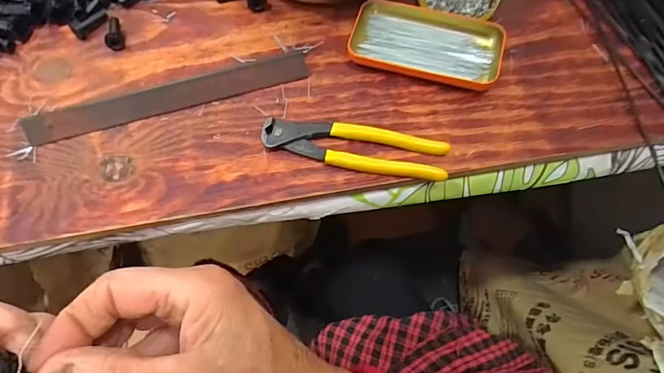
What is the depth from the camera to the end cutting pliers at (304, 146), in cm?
40.4
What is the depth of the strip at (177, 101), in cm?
43.6
